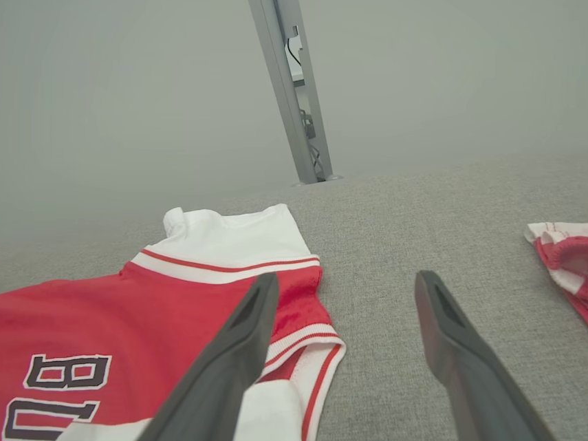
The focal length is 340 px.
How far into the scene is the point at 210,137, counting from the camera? The camera is 69.2 cm from the point at 210,137.
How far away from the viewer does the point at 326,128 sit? The camera is 66.4 cm from the point at 326,128.
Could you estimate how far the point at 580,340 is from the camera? I'd estimate 15.2 cm.
